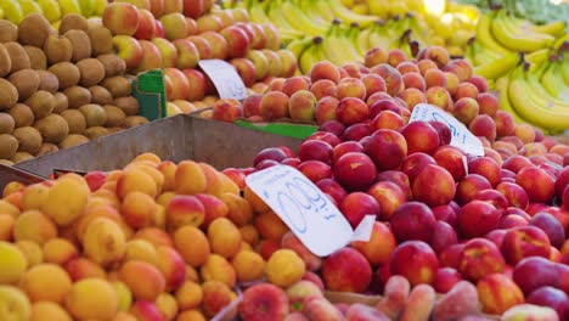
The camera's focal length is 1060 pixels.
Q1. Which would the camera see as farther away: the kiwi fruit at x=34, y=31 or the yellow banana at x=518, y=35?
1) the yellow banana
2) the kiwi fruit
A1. 1

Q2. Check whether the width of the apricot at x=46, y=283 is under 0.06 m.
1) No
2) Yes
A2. 2

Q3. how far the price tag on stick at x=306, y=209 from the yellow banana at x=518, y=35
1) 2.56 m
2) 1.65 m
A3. 2

